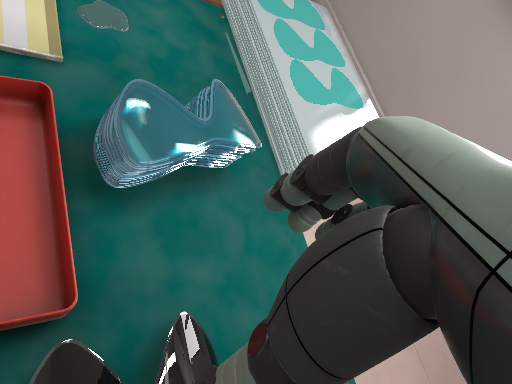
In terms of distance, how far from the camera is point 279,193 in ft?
0.725

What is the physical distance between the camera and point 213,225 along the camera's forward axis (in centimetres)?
39.5

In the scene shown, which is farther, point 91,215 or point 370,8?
point 370,8

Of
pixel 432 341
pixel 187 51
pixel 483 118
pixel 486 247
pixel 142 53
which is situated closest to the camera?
pixel 486 247

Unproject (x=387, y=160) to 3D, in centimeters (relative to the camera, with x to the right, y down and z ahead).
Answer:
(4.0, -1.0, 11.4)

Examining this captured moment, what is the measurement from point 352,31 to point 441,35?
630 mm

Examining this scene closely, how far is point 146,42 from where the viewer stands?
0.462m

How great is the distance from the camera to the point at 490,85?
1857 mm

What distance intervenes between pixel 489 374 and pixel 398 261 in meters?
0.027

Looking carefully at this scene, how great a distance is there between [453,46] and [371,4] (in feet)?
2.160

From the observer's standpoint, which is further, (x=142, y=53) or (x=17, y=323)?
(x=142, y=53)

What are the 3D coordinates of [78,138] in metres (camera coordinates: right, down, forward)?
(-0.169, -0.051, 0.352)

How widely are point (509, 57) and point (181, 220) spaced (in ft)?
6.701

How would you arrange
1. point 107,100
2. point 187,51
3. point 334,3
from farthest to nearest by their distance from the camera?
point 334,3 → point 187,51 → point 107,100

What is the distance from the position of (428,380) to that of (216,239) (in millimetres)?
1635

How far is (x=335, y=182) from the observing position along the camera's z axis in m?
0.174

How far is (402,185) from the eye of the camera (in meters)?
0.101

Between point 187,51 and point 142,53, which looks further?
point 187,51

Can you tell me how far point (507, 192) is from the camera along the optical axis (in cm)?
7.4

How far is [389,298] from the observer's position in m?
0.086

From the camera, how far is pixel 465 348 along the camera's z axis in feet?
0.230

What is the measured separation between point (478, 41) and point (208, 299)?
7.005 feet

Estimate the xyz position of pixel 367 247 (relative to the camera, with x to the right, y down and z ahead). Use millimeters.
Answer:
(27, 14, 90)
